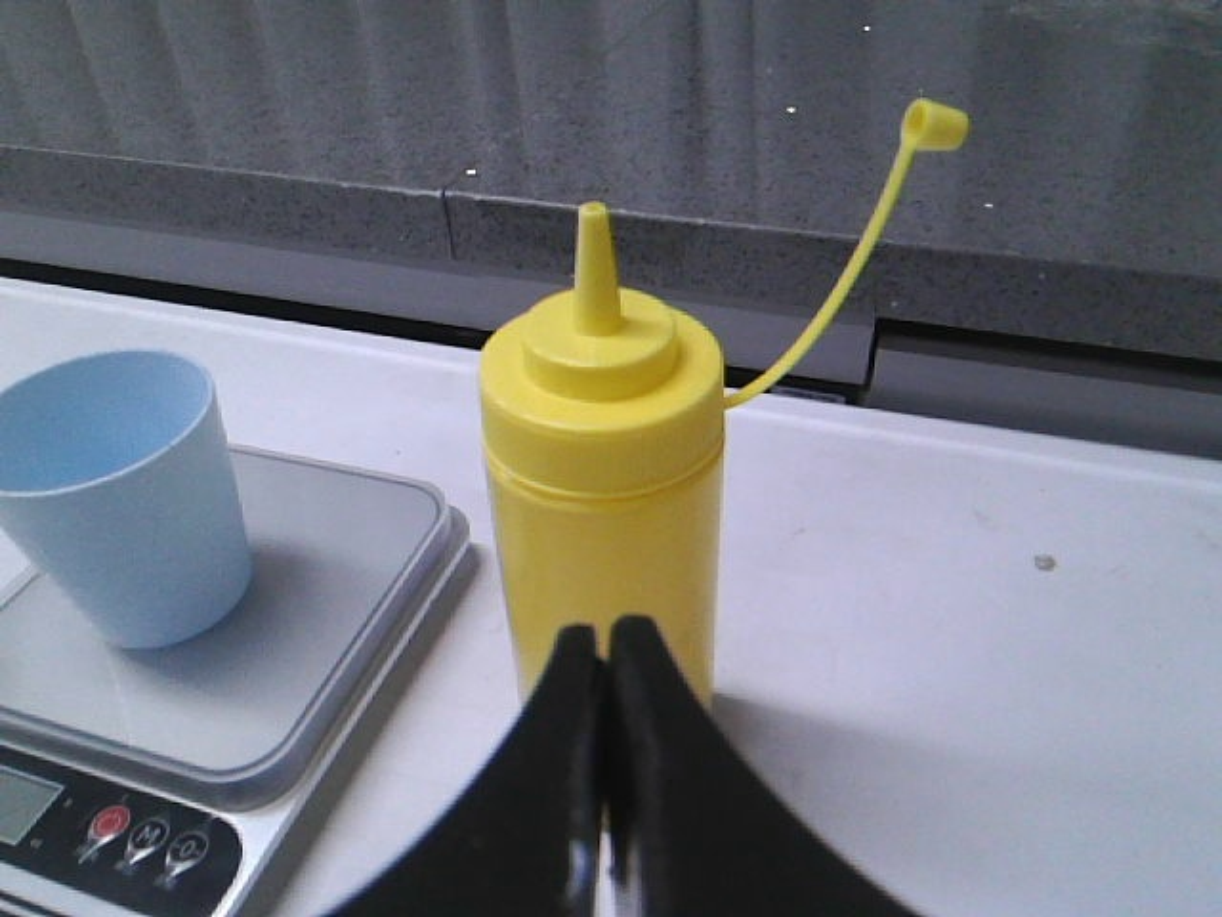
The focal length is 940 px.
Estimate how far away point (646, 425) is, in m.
0.206
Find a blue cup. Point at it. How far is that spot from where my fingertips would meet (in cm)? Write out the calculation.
Where the fingertips would meet: pixel (629, 694), depth ≈ 11.7 cm
Blue cup: pixel (121, 505), depth ≈ 27.6 cm
Ahead = object depth - fingertip depth = 27.6 - 11.7 = 15.9 cm
Right of the fingertips ≈ -14.4 cm
Down from the fingertips ≈ -1.2 cm
Distance = √(ahead² + right² + down²) = √(15.9² + (-14.4)² + (-1.2)²) = 21.5 cm
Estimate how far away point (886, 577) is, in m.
0.394
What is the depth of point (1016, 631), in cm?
37.0
